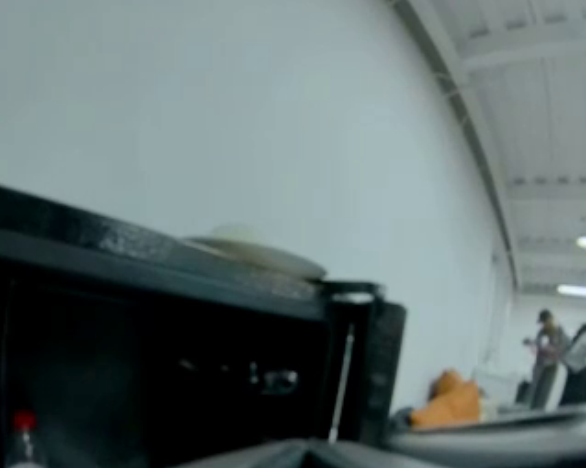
Operator: Tell me the distance from the viewpoint to the surface at (298, 276). [centimetres]
Robot: Roughly 23.6 centimetres from the viewpoint.
Operator: For this image, determine the depth of the surface at (427, 401). [centimetres]
Robot: Depth: 133.0 centimetres.
Operator: depth from camera for the surface at (65, 430)
[centimetres]
Robot: Estimated at 27.8 centimetres.
Operator: What's the distance to the surface at (114, 204) from the camera position? [centimetres]
Robot: It's about 44.2 centimetres away.
Operator: How far does the surface at (355, 125) sit from the surface at (298, 276)? [centimetres]
Robot: I get 87.7 centimetres.
Operator: Looking at this photo, what's the depth of the surface at (375, 197)? [centimetres]
Robot: Approximately 102.6 centimetres.
Operator: the surface at (355, 125) vs the surface at (177, 217), which is further away
Robot: The surface at (355, 125), I'd say.
